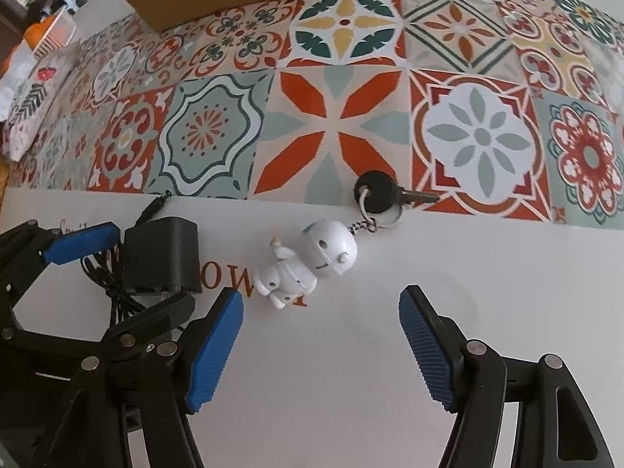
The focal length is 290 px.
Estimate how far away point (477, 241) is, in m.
0.133
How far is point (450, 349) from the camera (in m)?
0.073
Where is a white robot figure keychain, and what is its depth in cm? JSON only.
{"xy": [329, 248], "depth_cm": 12.2}
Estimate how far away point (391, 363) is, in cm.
12.9
